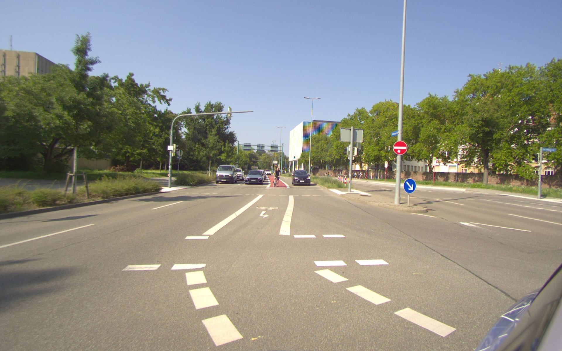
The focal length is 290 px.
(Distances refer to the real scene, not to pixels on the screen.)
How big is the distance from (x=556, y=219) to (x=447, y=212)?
3.03 m

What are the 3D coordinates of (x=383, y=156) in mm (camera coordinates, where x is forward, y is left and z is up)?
(63508, -23235, 3260)

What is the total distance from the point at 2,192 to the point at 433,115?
60454 mm

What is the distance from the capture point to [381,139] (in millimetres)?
67255

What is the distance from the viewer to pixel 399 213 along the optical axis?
409 inches

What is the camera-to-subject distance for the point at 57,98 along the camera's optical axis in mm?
11239

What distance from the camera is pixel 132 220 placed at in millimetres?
8291

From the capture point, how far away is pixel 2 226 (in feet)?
23.5

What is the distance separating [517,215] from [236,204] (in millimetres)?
10531

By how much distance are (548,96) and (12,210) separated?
56332 mm

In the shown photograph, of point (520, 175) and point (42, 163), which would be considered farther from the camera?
point (520, 175)

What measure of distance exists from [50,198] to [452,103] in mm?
58489

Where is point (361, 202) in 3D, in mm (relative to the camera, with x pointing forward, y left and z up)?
(13687, -3984, -1398)

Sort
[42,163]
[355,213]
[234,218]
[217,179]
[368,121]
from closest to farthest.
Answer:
[234,218] → [355,213] → [42,163] → [217,179] → [368,121]

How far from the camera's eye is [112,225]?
7502 millimetres

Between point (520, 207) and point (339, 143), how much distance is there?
201 ft

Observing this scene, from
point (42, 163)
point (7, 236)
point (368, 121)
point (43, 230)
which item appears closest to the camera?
point (7, 236)

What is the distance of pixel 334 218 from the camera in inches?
354

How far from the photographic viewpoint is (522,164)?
1793 inches

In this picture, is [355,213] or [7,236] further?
[355,213]

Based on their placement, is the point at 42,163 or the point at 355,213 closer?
the point at 355,213

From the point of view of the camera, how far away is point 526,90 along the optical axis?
4147 centimetres

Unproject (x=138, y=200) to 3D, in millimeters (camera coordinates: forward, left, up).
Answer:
(13375, 6373, -1257)
